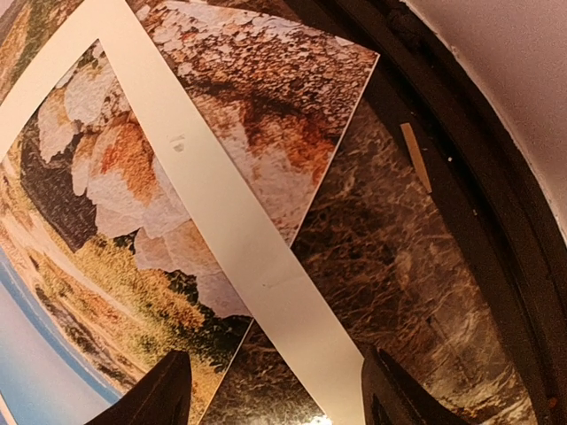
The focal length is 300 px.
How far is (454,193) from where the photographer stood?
0.093 metres

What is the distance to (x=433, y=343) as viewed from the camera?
9.0 cm

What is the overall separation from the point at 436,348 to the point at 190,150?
118mm

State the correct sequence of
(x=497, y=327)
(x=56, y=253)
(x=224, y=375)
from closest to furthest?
(x=497, y=327)
(x=224, y=375)
(x=56, y=253)

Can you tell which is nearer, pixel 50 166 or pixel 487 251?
pixel 487 251

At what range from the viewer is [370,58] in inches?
3.98

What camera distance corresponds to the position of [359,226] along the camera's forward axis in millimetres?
99

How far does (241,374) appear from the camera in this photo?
0.105m

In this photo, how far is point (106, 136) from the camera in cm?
12.4

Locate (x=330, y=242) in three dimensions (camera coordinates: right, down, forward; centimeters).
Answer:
(1.8, 1.0, 10.1)

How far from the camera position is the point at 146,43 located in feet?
0.405

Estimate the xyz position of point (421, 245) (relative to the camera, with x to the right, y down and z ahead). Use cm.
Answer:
(4.9, 1.1, 9.4)

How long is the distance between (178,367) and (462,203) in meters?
0.109

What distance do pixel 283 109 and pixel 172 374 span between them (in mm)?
97

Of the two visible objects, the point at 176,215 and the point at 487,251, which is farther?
the point at 176,215

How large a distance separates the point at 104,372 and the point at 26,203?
107mm

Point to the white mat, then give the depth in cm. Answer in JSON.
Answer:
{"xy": [221, 230], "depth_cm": 10.9}

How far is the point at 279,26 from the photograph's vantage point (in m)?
0.109
